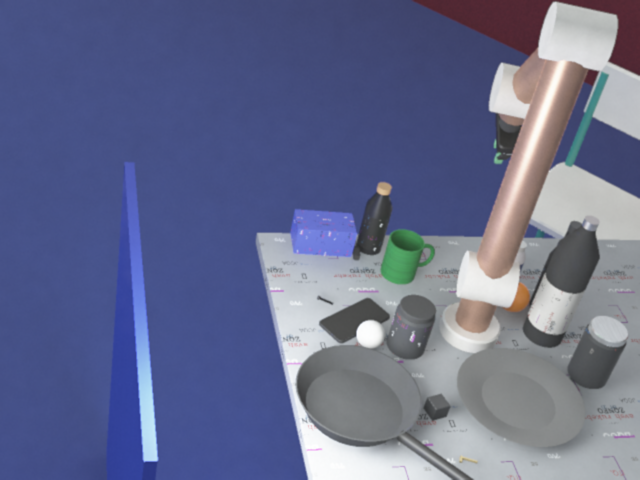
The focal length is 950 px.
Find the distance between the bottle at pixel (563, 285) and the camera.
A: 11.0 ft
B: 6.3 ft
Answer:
B
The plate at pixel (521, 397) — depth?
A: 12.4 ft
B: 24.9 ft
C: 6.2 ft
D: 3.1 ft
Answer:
C
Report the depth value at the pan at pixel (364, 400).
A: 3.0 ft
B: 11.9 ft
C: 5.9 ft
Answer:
C
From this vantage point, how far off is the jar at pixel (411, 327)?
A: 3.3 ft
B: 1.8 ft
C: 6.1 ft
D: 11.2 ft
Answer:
C
